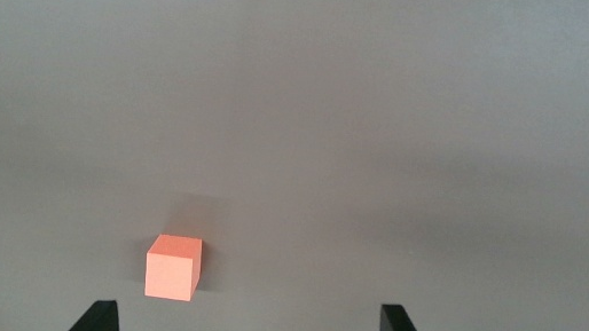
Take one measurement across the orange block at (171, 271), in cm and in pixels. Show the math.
Real span ≈ 8.1 cm
Edge pixels: (169, 297), (176, 236)
Span in pixels = √((176 - 169)² + (297 - 236)²) = 61 px
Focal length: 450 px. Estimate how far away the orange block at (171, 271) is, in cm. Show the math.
Distance from the camera = focal length · real span / span in pixels = 450 · 8.1 / 61 = 59.8 cm
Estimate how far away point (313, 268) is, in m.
0.631
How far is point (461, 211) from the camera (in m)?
0.604
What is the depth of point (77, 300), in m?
0.654
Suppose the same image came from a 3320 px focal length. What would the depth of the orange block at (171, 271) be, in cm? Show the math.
Distance from the camera = focal length · real span / span in pixels = 3320 · 8.1 / 61 = 440.9 cm
